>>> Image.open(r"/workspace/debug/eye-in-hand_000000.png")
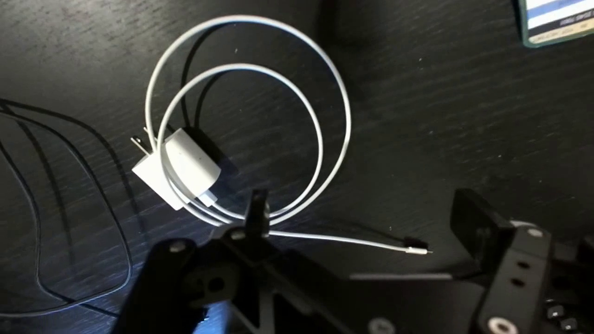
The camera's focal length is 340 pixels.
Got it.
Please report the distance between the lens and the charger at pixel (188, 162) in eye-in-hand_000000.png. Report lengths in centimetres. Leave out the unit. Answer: 23.4
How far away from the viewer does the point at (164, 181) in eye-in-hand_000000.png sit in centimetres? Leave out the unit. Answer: 23.7
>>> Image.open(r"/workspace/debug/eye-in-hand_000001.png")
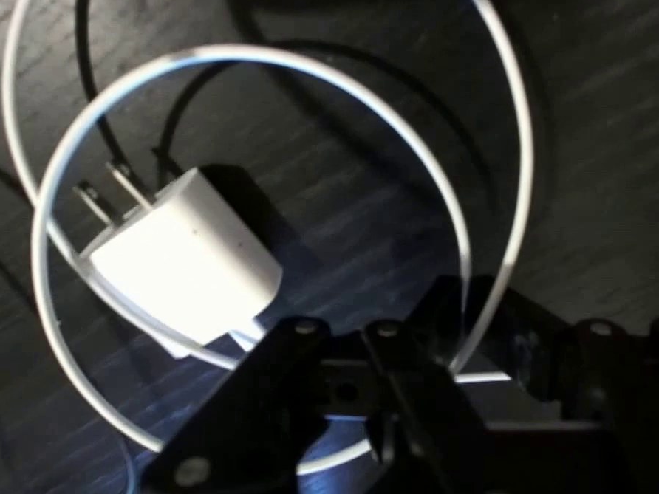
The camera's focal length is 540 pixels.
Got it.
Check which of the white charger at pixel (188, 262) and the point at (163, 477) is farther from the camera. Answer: white charger at pixel (188, 262)
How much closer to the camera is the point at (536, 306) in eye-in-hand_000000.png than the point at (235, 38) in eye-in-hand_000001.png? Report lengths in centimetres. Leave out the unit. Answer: 8.0
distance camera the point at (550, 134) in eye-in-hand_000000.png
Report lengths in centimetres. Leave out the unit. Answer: 25.9
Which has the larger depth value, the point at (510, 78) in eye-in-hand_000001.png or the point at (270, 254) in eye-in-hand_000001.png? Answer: point at (270, 254) in eye-in-hand_000001.png
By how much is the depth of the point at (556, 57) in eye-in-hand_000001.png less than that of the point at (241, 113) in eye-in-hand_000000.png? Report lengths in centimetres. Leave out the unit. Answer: 8.9
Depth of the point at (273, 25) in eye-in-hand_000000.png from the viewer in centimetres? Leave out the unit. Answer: 22.1
